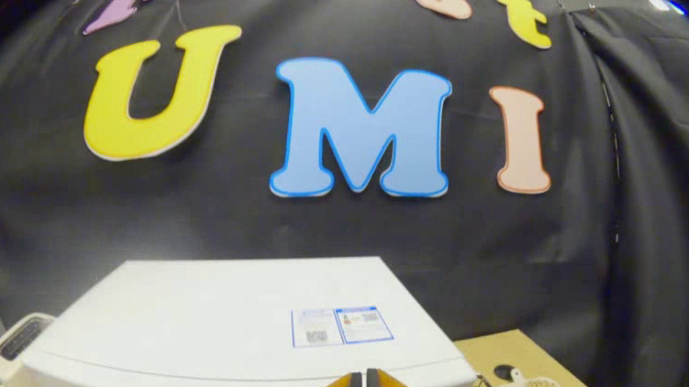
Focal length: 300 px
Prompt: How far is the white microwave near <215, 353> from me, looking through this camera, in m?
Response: 0.185

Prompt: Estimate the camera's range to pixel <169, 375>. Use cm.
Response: 14.9

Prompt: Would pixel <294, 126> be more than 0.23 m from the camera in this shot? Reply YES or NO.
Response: YES

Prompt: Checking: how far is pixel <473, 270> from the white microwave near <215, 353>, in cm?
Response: 56.6

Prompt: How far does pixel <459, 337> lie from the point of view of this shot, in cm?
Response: 56.6

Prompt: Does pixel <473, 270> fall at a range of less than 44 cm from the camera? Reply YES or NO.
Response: NO

